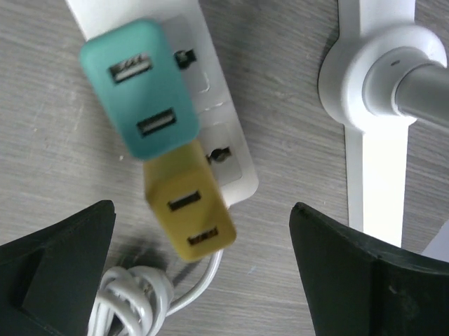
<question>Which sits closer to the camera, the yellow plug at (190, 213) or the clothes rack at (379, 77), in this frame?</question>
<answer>Out of the yellow plug at (190, 213) and the clothes rack at (379, 77), closest to the camera is the yellow plug.</answer>
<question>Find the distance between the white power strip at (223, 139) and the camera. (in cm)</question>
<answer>The camera is separated from the white power strip at (223, 139) by 15.1 cm.</answer>
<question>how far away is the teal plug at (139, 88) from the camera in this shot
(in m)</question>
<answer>Relative to the camera, the teal plug at (139, 88) sits at a depth of 0.088 m.</answer>
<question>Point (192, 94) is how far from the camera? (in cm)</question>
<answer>In this image, the depth of point (192, 94) is roughly 13.8 cm.</answer>
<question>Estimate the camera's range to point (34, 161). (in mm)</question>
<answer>The distance from the camera to point (34, 161) is 164 mm.</answer>
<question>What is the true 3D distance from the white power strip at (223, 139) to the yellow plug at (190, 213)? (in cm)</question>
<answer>The estimated distance from the yellow plug at (190, 213) to the white power strip at (223, 139) is 5.1 cm.</answer>
